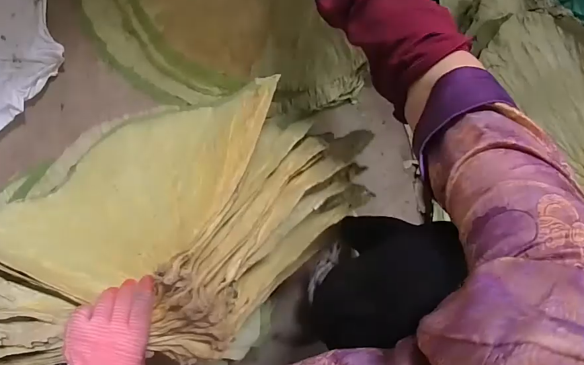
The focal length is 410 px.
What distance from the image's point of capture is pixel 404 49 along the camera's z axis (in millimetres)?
329

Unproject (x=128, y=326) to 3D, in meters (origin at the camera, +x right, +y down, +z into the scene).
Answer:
(-0.147, 0.144, 0.354)

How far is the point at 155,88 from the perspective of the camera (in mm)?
602

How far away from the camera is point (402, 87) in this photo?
355 millimetres

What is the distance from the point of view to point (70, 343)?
33.0 centimetres

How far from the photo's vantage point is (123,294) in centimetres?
37.4

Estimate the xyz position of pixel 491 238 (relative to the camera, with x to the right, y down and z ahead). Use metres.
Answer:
(0.121, 0.037, 0.223)

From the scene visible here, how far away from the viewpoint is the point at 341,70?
0.622 meters

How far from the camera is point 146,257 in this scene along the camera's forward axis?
0.440m

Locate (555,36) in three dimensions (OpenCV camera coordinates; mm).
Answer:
(544, -243, 647)

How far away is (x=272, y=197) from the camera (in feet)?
1.493

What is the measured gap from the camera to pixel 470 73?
11.87 inches
